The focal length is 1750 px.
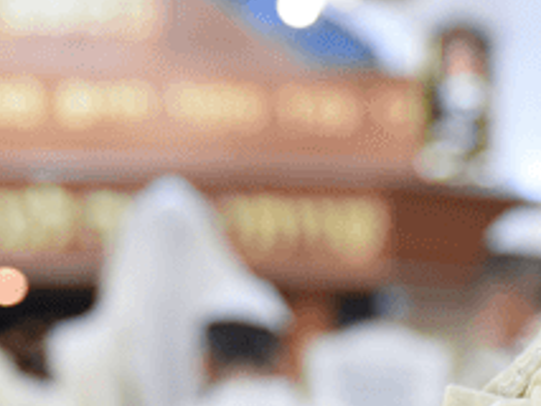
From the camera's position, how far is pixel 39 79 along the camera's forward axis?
1094cm

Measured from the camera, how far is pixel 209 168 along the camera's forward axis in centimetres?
1079

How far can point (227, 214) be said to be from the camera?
34.8 ft

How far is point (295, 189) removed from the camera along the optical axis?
10.6 meters

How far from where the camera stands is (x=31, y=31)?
1132 centimetres

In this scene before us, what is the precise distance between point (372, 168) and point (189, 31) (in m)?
1.57

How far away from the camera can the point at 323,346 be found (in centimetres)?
542

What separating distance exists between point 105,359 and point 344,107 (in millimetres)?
5455

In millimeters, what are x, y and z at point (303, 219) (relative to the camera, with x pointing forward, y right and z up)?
(10617, 202, -101)

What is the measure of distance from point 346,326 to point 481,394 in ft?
33.3

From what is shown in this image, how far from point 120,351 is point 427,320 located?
5554 millimetres

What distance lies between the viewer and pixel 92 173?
10.6 m

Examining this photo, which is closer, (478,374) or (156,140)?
(478,374)

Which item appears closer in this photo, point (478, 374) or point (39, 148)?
point (478, 374)

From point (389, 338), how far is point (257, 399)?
78 centimetres

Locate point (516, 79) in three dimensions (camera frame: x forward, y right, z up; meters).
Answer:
(11.51, 1.63, 0.81)

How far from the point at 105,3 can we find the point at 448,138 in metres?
2.40

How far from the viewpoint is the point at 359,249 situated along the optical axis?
10594 mm

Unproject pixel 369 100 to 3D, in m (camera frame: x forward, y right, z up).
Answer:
(10.97, 0.62, 0.65)

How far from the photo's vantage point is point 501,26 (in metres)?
11.6
